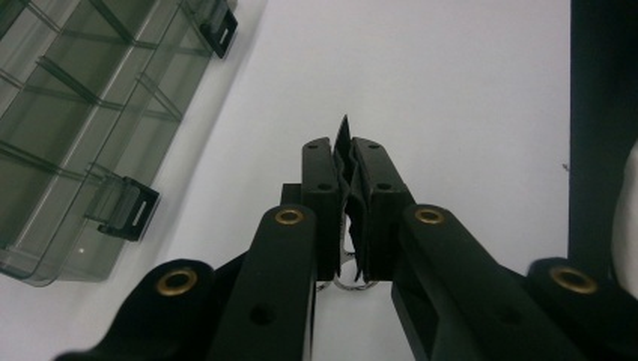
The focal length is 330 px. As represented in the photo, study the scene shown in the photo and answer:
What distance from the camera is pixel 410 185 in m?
0.160

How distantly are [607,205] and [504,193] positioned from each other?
4.5 centimetres

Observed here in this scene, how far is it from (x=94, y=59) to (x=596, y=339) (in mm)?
253

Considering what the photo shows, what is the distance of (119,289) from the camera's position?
0.161 meters

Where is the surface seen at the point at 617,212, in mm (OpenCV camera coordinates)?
(138, 15, 150)

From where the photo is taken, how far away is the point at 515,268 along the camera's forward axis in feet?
0.462

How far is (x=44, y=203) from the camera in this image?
7.25 inches

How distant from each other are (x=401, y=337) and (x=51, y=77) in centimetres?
22.2

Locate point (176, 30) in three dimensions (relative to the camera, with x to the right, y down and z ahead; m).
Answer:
(-0.075, -0.079, 0.170)

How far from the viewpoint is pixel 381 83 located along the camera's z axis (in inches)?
7.23

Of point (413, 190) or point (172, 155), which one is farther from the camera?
point (172, 155)

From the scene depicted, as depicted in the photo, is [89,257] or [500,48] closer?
[89,257]

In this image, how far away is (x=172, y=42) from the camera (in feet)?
0.555

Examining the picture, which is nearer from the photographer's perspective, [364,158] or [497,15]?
[364,158]

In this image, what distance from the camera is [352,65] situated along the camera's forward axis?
0.625 ft

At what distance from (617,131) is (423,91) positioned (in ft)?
0.318

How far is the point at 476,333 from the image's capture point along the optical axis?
49mm
